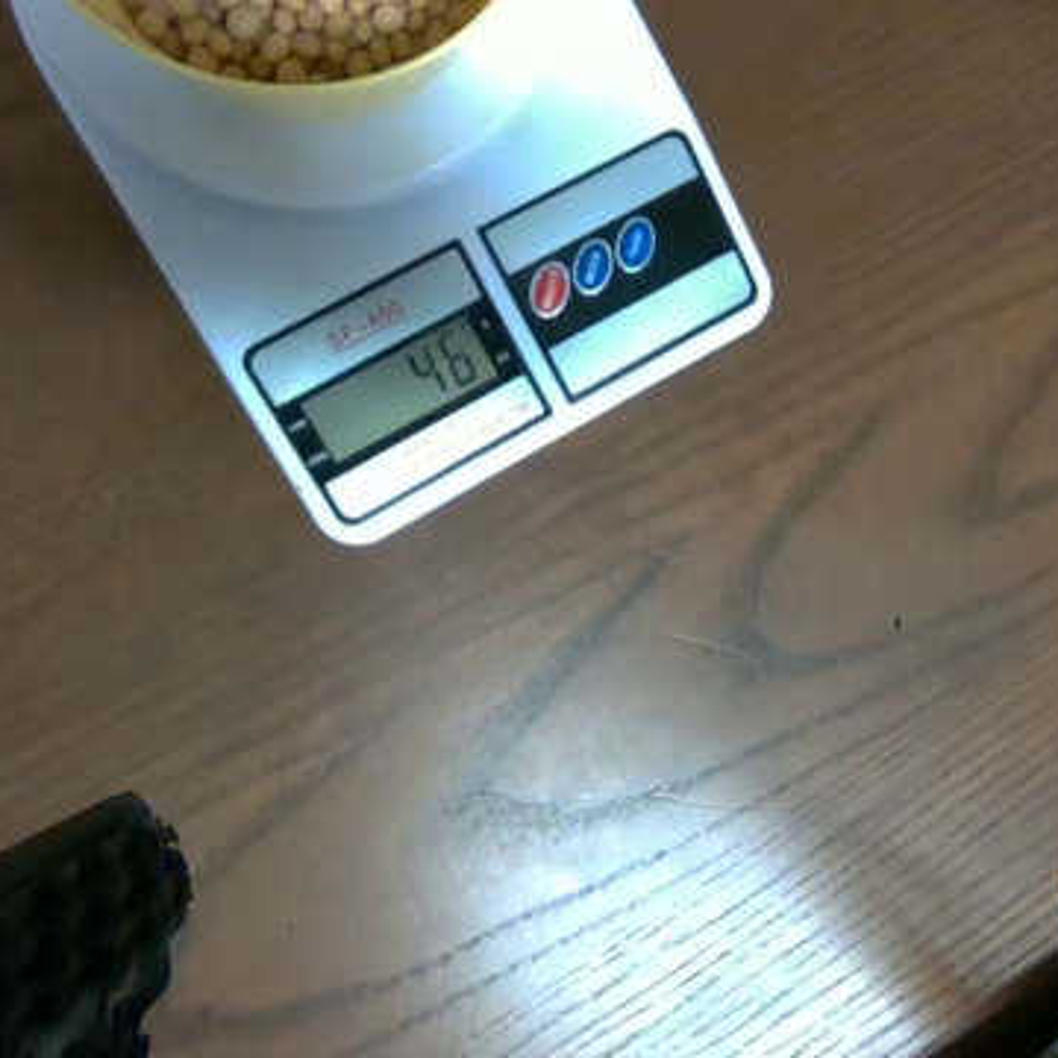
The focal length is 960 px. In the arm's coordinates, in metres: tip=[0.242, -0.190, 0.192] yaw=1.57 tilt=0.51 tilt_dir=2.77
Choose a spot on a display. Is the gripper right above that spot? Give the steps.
Display: pixel (439, 368)
Where the gripper would land: (496, 649)
Error right in the image ~ -0.018 m
Error up in the image ~ 0.082 m
Image right, in the arm's axes = (cos(yaw), sin(yaw)) = (cos(1.57), sin(1.57)) = (0.001, 1.000)
Image up, in the arm's axes = (-sin(yaw), cos(yaw)) = (-1.000, 0.001)
Move = error right * image right + error up * image up = -0.018 * (0.001, 1.000) + 0.082 * (-1.000, 0.001) = (-0.082, -0.018) m
Target = tip + move = (0.242, -0.190) + (-0.082, -0.018) = (0.160, -0.208) m
Length of the move = sqrt((-0.082)**2 + (-0.018)**2) = 0.084 m
Lined up (within 0.02 m)? 0.084 >= 0.02, so no
